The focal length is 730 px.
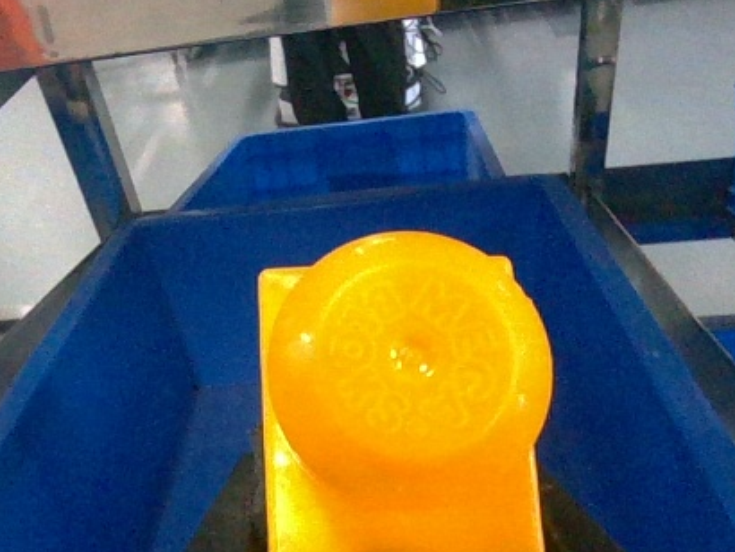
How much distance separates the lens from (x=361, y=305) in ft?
0.222

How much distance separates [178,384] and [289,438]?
1.886ft

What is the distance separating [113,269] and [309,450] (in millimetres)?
502

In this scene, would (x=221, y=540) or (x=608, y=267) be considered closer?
(x=221, y=540)

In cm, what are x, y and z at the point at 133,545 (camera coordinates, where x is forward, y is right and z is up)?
(48.0, -16.2, -18.7)

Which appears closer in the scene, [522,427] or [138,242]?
[522,427]

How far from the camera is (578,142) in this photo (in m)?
0.950

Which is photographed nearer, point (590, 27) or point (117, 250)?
point (117, 250)

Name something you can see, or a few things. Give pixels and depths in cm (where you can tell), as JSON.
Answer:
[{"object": "deep blue bin", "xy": [67, 484]}, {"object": "orange-yellow block", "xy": [409, 466], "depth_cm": 6.8}, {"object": "mirror-like steel bar", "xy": [85, 2]}]

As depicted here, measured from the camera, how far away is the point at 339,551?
7.2 cm

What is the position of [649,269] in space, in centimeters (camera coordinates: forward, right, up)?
(71.2, 26.6, 0.5)

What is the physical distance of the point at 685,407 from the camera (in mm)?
330

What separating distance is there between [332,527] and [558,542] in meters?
0.023

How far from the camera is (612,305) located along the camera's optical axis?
410mm

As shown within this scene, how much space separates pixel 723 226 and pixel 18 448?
0.945m

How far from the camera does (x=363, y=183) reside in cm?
102.2

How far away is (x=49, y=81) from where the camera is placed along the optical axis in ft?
3.035

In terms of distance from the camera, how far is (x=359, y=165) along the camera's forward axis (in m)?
1.016
